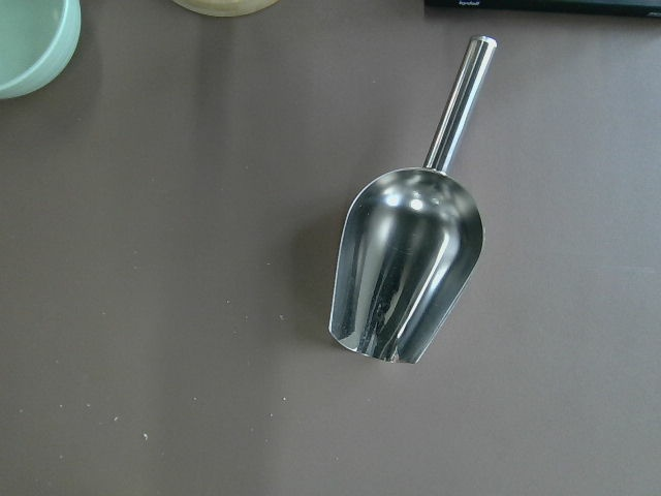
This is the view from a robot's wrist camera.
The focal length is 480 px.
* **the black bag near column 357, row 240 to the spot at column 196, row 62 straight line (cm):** not in this picture
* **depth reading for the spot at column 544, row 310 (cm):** 36.5
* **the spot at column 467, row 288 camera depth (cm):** 36.7
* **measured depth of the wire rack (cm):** wire rack not found
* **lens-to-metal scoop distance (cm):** 34.6
